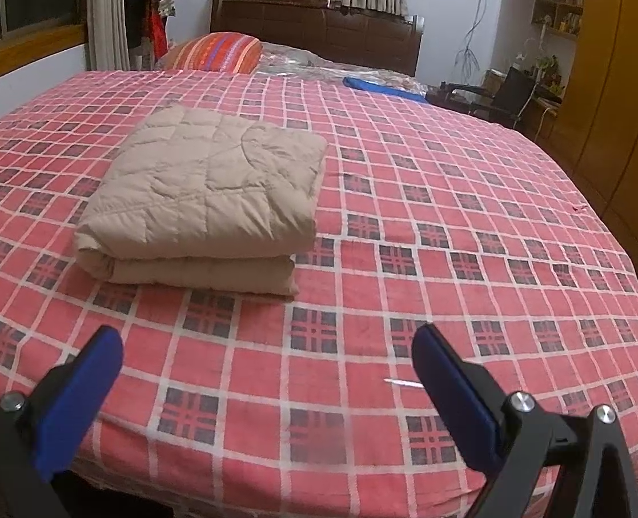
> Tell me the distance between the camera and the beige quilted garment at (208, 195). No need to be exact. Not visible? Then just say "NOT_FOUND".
The depth is 26 cm.
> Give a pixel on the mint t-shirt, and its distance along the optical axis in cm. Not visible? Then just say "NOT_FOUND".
NOT_FOUND
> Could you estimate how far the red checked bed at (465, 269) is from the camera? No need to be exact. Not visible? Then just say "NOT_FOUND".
Depth: 38 cm.
